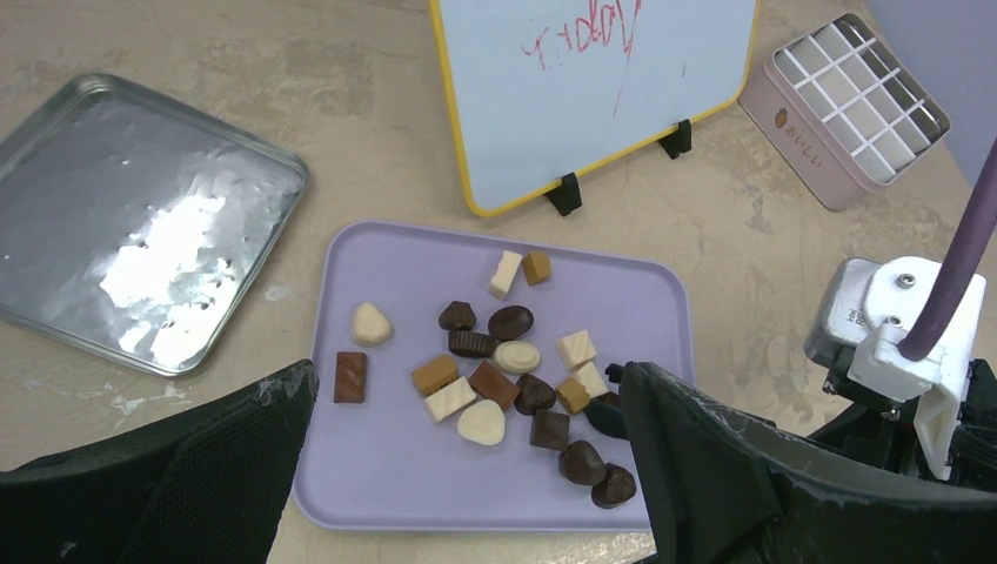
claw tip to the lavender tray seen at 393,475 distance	24 cm
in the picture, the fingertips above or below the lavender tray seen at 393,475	above
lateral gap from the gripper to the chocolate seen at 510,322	right by 1 cm
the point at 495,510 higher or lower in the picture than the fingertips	lower
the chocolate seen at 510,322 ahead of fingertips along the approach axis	16 cm
